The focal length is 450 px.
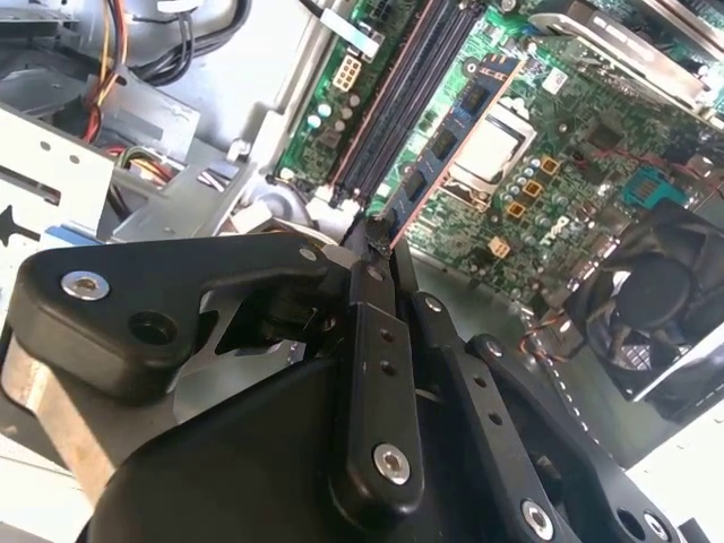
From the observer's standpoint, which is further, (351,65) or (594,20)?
(351,65)

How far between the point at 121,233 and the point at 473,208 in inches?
9.14

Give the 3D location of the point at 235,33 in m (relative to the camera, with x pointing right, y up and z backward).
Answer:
(-0.080, 0.152, -0.285)

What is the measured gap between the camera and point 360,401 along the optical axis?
72 millimetres

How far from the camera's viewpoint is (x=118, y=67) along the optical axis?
24.1cm

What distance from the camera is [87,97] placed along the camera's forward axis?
24.4cm

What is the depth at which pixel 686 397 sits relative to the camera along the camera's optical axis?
22.5 cm

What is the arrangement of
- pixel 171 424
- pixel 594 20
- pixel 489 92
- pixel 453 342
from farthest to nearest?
pixel 594 20, pixel 489 92, pixel 453 342, pixel 171 424

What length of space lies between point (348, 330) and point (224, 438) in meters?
0.04

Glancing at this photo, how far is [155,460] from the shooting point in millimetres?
55

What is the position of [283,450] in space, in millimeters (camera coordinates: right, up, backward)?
(-11, -26, -65)

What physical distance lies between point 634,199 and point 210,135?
30.0 cm

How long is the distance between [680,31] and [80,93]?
1.138 ft

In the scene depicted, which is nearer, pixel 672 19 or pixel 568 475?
pixel 568 475

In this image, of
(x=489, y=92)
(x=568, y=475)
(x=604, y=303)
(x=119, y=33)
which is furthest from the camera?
(x=604, y=303)

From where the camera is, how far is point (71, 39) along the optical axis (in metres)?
0.27

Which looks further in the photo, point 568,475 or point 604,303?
point 604,303

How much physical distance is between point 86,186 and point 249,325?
10.7cm

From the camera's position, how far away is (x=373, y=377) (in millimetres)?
79

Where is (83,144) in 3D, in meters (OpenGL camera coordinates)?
(-0.101, 0.046, -0.161)

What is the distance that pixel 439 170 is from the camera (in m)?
0.14

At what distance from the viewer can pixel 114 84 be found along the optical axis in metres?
0.24

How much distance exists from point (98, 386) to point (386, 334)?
5.3 centimetres
